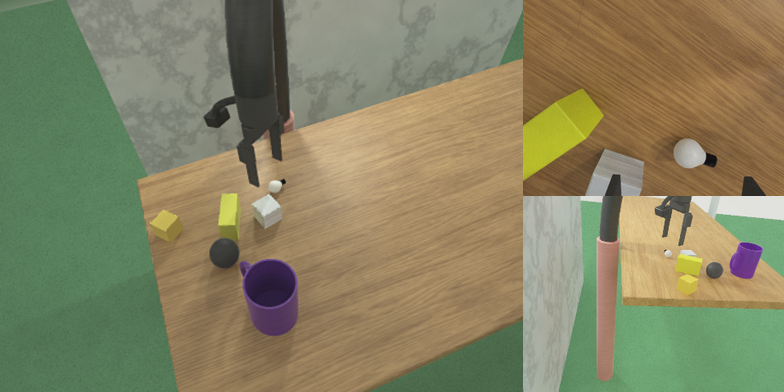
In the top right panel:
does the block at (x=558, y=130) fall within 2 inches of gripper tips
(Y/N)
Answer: N
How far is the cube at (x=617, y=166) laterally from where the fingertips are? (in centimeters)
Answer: Just about 5.3 centimeters left.
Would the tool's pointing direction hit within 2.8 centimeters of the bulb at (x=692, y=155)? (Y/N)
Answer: Y
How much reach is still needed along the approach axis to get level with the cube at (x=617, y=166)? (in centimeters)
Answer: Roughly 4.6 centimeters ahead of the tips.
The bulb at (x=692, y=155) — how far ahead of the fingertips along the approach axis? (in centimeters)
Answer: About 4.5 centimeters along the axis.
